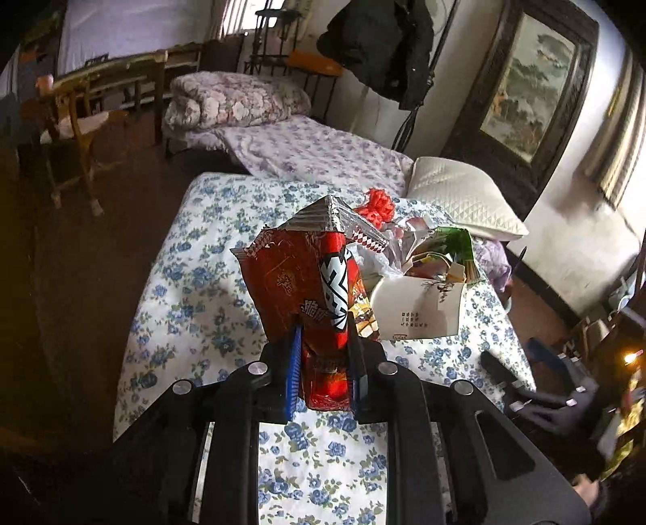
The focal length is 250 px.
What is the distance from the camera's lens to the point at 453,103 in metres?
1.06

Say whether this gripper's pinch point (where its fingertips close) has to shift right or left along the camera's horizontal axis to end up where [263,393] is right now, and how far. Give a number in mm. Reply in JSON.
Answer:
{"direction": "left", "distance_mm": 19}

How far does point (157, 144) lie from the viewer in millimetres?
1424

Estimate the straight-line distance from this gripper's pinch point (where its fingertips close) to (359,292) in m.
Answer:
0.03

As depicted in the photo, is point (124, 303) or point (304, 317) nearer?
point (304, 317)

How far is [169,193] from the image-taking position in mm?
1099

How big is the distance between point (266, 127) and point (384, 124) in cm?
75.8

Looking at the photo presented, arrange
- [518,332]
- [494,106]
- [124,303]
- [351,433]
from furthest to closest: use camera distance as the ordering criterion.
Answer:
[518,332] → [494,106] → [124,303] → [351,433]

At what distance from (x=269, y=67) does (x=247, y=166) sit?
132.1 centimetres

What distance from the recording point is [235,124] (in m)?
1.05

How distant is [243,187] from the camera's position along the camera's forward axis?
359 mm

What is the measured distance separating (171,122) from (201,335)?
128.4 centimetres

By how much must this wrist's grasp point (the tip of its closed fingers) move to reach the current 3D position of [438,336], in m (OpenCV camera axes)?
(0.097, 0.031, 0.056)

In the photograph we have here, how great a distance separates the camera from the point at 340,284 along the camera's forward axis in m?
0.09

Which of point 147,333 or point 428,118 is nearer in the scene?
point 147,333

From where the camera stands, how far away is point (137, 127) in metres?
1.61

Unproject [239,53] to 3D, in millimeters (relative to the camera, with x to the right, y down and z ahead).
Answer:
(-874, -2133, 1835)

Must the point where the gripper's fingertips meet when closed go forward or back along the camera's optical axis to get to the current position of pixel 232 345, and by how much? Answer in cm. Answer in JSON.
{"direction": "forward", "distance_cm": 6.8}

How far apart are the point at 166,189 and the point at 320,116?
4.079ft

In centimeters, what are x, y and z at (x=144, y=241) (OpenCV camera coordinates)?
(-76.6, -7.3, 86.4)

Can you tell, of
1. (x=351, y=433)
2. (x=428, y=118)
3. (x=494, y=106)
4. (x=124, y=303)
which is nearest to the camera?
(x=351, y=433)

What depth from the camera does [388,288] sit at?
0.712ft

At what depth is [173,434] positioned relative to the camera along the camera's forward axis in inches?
1.79

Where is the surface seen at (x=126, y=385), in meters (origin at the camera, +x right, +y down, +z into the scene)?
(-0.164, 0.106, 0.138)

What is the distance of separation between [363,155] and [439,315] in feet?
3.64

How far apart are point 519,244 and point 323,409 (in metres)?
1.76

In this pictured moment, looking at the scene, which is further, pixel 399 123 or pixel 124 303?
pixel 399 123
